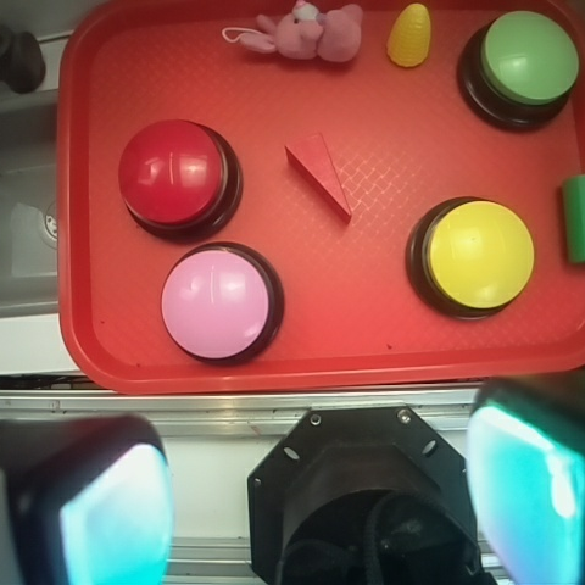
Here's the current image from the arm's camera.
[request] So in this shot, is the red wedge block @ (x=308, y=152) right or left of the red button? Format: JSON
[reply] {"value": "right"}
[request] Is the width of the red button too great for fingers that open to 0.031 metres? Format: JSON
[reply] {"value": true}
